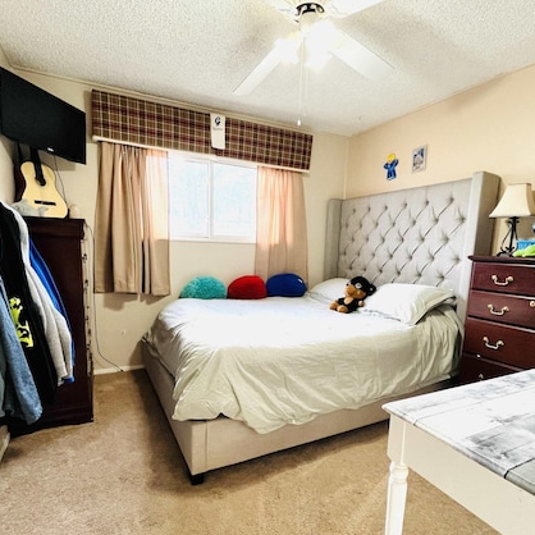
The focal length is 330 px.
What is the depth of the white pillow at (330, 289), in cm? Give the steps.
Edges: (310, 296), (348, 279)
Real size ~ 40.1 cm
Size in the image = sqrt((348 - 310)**2 + (296 - 279)**2) = 42 px
Distance from the camera = focal length * real size / size in the image = 330 * 40.1 / 42 = 315.1 cm
